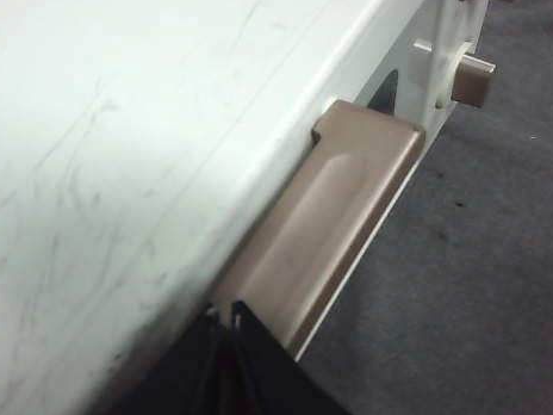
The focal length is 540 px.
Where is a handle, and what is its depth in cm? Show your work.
Location: (336, 212)
Edge pixels: (280, 196), (364, 247)
Apparent size = √((364 - 280)² + (247 - 196)²) = 98 px
Physical size ≈ 2.5 cm
Distance = focal length × physical size / apparent size = 540 × 2.5 / 98 = 13.8 cm
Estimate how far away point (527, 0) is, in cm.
40.5
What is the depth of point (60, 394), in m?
0.118
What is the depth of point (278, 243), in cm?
13.7
